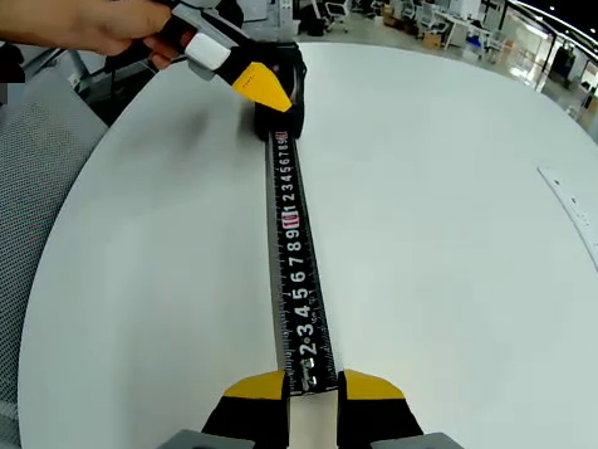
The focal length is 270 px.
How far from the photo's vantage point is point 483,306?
0.461 feet

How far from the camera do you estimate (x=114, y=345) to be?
0.129 metres

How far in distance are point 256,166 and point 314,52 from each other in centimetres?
38.3

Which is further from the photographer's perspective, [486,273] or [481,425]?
[486,273]

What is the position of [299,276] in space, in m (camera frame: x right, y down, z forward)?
(0.000, 0.028, 0.144)

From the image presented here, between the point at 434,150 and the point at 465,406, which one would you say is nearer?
the point at 465,406

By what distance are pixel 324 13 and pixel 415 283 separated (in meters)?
4.657

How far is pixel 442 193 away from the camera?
0.203 meters

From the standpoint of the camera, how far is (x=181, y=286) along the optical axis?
0.156 meters

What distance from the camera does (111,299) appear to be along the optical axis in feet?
0.488

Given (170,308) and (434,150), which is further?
(434,150)

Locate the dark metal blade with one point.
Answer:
[293, 259]

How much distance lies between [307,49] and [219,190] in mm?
434

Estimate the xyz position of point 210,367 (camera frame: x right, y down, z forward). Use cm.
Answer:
(-5.0, 7.8, 12.6)

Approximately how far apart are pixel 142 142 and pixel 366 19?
18.421 feet

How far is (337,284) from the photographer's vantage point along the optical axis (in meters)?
0.156

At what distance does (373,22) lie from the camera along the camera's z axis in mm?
3911

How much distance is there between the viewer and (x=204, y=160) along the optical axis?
0.766ft
